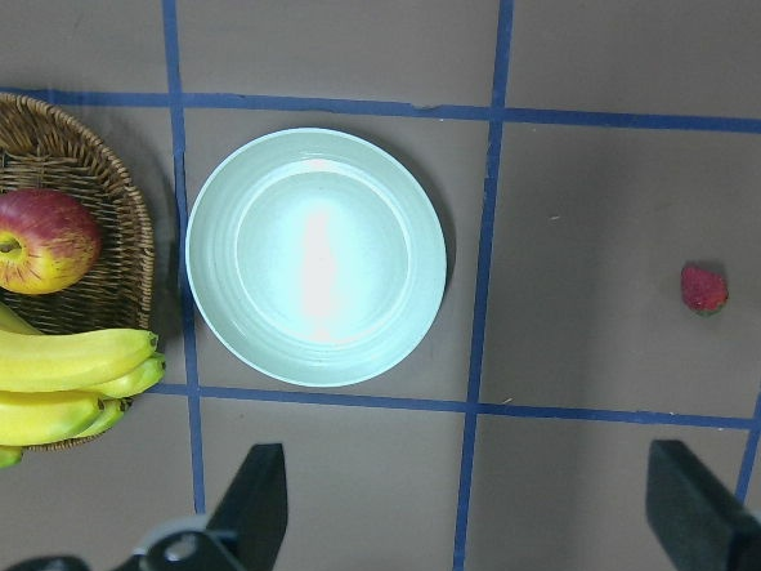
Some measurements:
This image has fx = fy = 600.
Is the strawberry at pixel column 704, row 293 leftward or rightward of the gripper? Return JSON. Answer: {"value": "right"}
